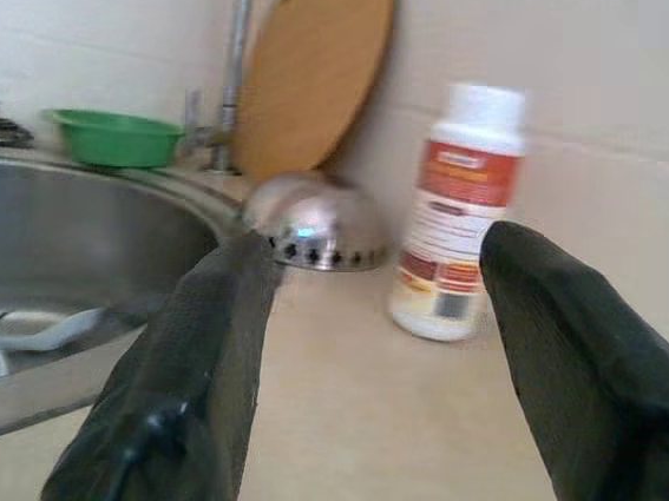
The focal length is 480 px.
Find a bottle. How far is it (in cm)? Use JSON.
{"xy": [460, 212], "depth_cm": 23.8}
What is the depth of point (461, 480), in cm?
16.7
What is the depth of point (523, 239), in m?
0.09
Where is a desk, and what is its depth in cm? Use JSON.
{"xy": [360, 408], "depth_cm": 19.6}
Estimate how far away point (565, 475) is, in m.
0.07
